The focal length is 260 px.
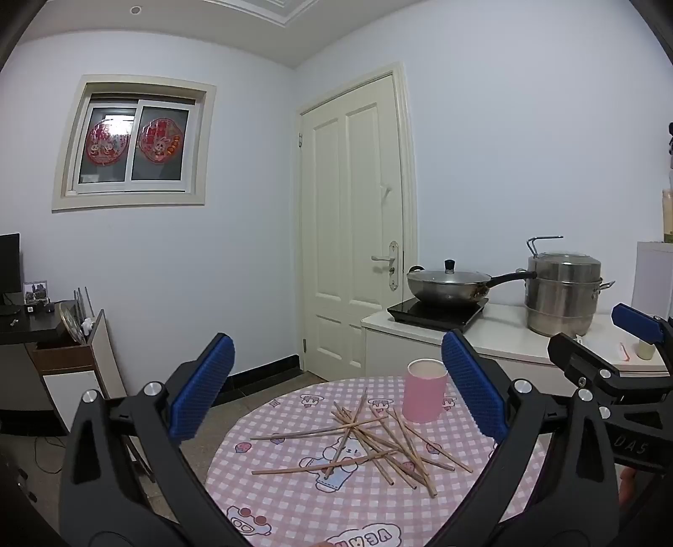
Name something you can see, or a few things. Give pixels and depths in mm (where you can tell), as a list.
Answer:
- pink cup (424, 390): 403 mm
- pink checked cloth (295, 505)
- low cabinet (72, 362)
- closed door (353, 219): 1501 mm

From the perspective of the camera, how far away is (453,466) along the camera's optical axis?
0.915 feet

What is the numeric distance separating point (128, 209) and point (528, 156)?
6.586 ft

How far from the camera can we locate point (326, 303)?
1719 millimetres

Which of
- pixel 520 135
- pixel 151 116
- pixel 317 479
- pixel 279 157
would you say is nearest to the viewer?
pixel 317 479

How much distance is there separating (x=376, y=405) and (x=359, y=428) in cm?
9.1

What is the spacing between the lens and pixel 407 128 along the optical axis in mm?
1189

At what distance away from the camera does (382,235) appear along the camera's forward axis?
1.373 metres

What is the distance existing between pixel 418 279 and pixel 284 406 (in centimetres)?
58.1

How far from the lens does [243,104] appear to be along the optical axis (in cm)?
154.5

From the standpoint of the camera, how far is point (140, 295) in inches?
45.92

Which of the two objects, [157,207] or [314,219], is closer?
[157,207]

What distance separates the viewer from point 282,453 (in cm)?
33.7

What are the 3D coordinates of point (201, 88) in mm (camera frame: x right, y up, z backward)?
(-919, 1146, -1291)

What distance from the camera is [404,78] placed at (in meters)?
1.154

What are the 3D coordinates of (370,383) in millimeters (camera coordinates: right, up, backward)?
(77, -298, -574)

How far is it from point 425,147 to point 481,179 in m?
0.327

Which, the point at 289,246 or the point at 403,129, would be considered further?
the point at 289,246
